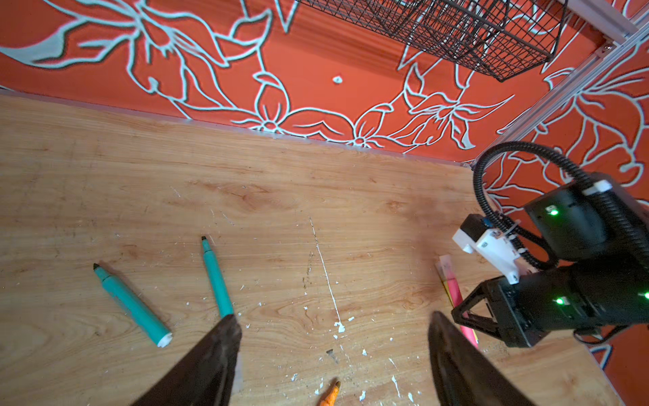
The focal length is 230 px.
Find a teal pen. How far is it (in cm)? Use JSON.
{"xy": [159, 333], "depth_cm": 25.0}
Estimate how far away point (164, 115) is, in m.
0.442
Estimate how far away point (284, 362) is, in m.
0.285
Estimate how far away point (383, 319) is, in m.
0.359
